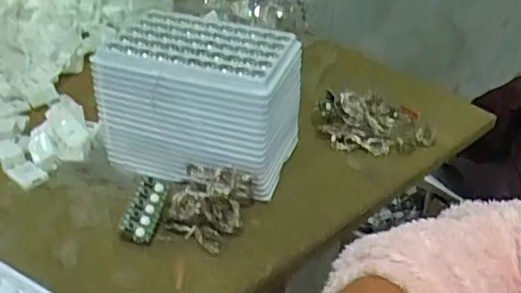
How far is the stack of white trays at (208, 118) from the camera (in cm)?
45.2
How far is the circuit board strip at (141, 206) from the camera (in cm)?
39.8
